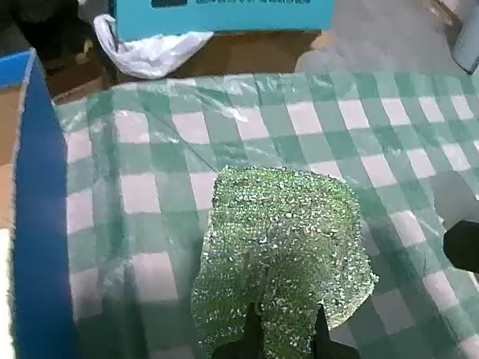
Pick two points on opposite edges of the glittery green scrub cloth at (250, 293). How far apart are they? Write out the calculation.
Real span ≈ 5.7 cm
Opposite edges: (195, 282), (350, 315)
Span in the image = sqrt((350 - 195)^2 + (315 - 282)^2) = 158 px
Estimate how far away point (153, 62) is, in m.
0.466
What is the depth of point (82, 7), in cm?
49.7
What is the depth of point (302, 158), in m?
0.349
